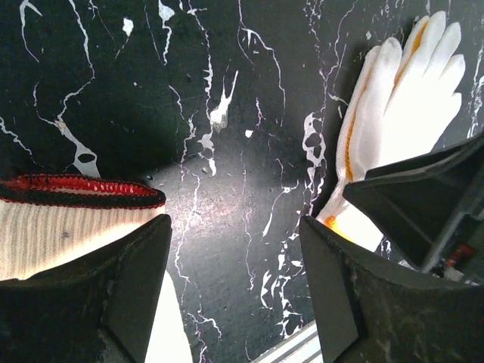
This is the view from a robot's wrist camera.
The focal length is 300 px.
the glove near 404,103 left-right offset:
right: 149 mm
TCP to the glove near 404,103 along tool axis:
143 mm
